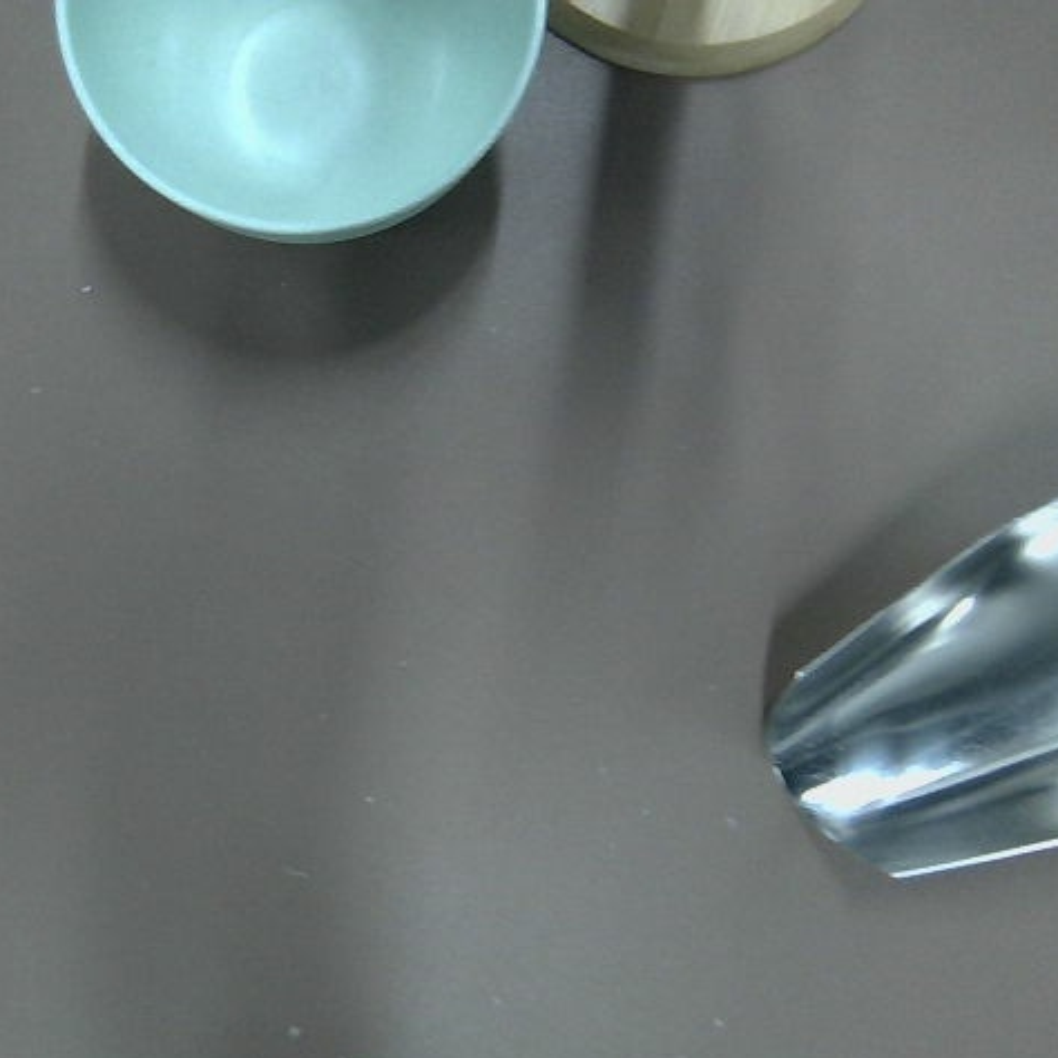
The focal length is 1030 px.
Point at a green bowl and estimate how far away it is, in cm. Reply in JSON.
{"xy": [297, 101], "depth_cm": 33.6}
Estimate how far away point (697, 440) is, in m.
0.336
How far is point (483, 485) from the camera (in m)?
0.336
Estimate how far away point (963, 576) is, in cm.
30.4
